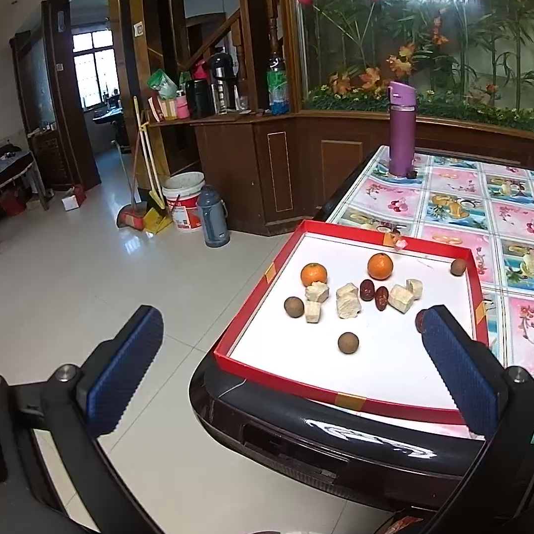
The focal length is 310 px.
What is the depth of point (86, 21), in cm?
349.8
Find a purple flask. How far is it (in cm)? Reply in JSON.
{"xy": [400, 93], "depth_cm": 60.0}
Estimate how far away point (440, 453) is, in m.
0.182
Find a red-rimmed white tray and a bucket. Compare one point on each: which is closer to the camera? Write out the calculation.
Red-rimmed white tray: at (389, 377), depth ≈ 25.5 cm
Bucket: at (182, 188), depth ≈ 187.0 cm
Compare the depths: 25.5 < 187.0
Answer: red-rimmed white tray
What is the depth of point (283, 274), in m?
0.398
